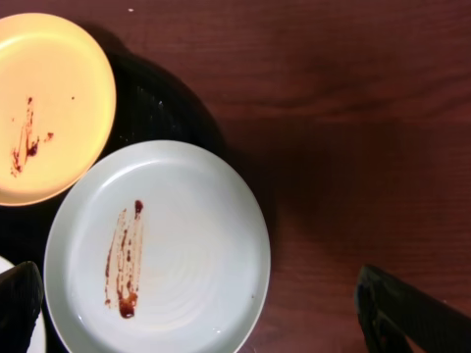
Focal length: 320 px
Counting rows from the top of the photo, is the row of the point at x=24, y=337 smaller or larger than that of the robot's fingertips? larger
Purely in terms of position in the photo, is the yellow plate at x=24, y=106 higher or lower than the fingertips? higher
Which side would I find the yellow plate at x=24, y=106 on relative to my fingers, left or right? left
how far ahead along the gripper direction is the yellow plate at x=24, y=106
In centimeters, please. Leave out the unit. 24.6
